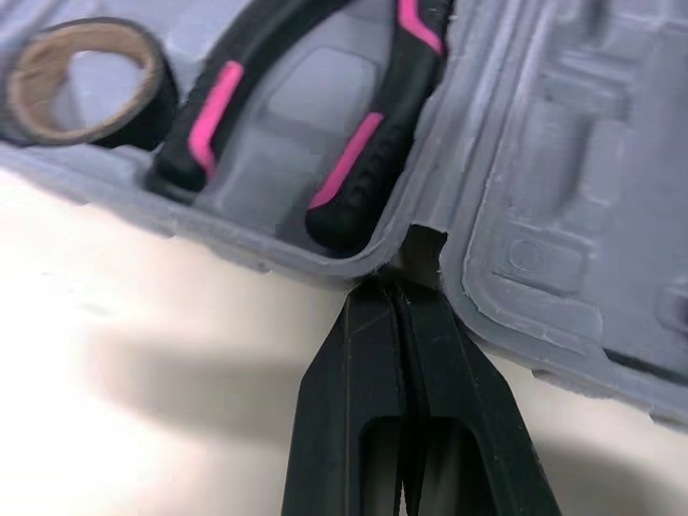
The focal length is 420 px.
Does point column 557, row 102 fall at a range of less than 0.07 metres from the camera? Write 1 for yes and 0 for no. 0
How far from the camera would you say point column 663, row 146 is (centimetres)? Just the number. 10.5
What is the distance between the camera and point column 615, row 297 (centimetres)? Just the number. 9.0
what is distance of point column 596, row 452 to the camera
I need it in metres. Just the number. 0.087
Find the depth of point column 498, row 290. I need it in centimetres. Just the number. 8.4
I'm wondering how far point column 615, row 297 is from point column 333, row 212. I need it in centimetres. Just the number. 6.4
